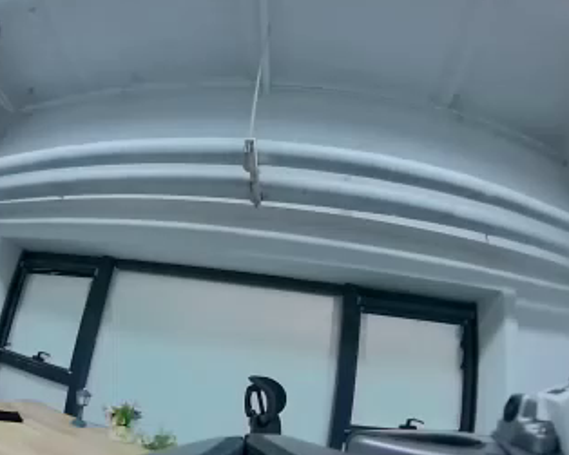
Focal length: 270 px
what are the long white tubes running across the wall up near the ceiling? pipes
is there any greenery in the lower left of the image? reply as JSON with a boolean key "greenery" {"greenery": true}
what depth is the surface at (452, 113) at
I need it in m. 2.14 m
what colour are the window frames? The window frames are black.
